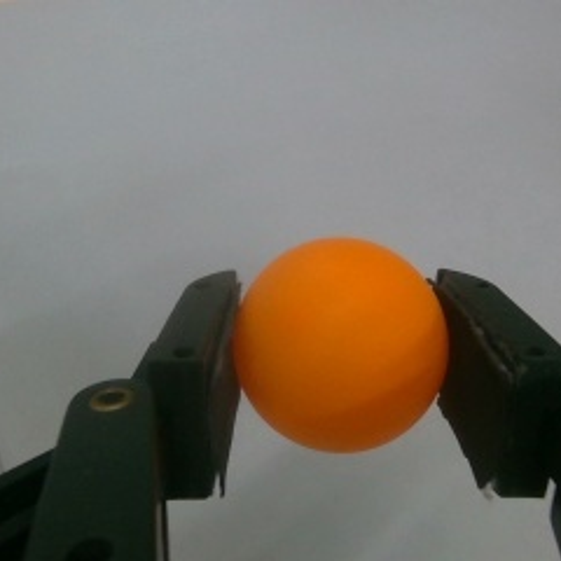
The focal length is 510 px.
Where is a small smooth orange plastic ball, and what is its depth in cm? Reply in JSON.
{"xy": [340, 337], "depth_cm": 7.8}
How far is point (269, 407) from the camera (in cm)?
8.6
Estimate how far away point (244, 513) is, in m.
0.17
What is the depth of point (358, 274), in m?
0.08
